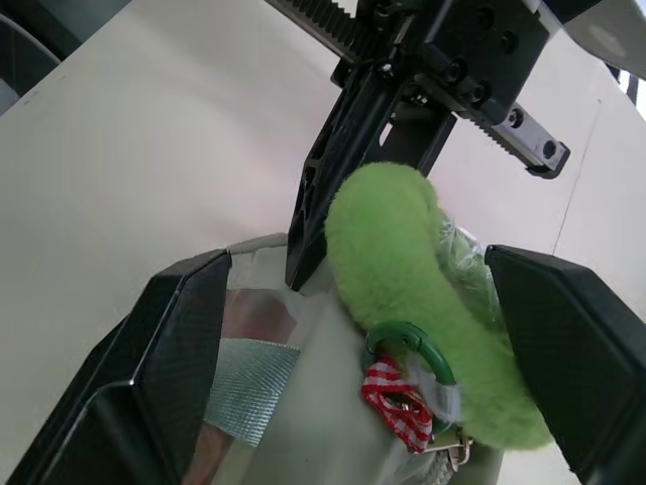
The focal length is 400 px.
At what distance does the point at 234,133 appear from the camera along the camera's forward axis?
24.9 centimetres

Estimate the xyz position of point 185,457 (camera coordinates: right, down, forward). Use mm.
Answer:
(-23, 37, 68)

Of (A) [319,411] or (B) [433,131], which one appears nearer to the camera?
(A) [319,411]

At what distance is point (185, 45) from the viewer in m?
0.244

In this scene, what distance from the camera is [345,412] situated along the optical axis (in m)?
0.084

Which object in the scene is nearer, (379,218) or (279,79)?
(379,218)

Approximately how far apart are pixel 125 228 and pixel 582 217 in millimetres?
471

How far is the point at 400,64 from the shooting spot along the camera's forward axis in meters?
0.113

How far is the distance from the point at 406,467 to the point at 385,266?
0.143 ft

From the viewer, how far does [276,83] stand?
0.881 feet

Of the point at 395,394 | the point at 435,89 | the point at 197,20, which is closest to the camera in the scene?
the point at 395,394

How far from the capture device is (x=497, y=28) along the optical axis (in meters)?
0.103

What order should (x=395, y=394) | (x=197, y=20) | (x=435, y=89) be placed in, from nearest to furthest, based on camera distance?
1. (x=395, y=394)
2. (x=435, y=89)
3. (x=197, y=20)

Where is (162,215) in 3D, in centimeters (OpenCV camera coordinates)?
(-8.6, -1.4, 22.0)

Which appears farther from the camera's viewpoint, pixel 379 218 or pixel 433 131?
pixel 433 131

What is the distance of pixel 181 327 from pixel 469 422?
0.199ft

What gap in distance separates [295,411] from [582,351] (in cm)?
5.6

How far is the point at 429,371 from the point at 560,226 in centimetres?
41.6

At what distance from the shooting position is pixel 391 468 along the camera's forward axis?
83mm

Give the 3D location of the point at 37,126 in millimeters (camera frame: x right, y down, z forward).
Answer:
(-143, -59, 201)

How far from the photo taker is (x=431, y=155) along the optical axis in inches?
5.22

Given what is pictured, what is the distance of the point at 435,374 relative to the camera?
0.262 ft

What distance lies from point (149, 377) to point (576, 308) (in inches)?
2.74
